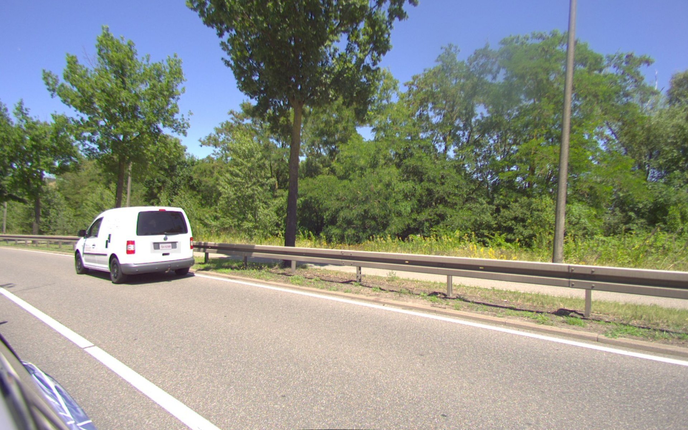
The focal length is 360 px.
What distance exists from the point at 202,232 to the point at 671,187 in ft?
67.5

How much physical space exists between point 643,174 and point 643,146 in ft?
22.5

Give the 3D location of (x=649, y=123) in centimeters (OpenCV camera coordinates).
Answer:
(1722, -488, 1978)

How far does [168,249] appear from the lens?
749cm

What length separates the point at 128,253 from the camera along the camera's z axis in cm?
777

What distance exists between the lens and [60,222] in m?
36.1

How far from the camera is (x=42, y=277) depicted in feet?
32.0

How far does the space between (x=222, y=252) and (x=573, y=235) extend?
563 inches

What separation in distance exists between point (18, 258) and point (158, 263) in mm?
13431

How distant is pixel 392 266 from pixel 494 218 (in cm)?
1252

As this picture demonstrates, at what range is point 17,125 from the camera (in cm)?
2425

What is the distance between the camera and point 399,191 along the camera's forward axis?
19262 millimetres

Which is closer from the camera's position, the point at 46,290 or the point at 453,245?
the point at 46,290

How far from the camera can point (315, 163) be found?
93.5 feet

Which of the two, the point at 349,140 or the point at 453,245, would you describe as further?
the point at 349,140

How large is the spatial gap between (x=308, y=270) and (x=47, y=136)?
24809 mm

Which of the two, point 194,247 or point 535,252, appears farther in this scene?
point 535,252

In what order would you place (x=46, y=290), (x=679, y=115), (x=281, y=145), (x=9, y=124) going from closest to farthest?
(x=46, y=290) < (x=679, y=115) < (x=9, y=124) < (x=281, y=145)

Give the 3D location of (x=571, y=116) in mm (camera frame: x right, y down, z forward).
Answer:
(5438, -2208, 8356)

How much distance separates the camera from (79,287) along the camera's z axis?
26.2 feet

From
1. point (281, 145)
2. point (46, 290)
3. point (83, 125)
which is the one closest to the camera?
point (46, 290)

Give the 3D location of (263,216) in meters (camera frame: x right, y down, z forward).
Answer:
(-4.77, 0.19, 22.56)

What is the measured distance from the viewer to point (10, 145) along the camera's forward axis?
23.9 m
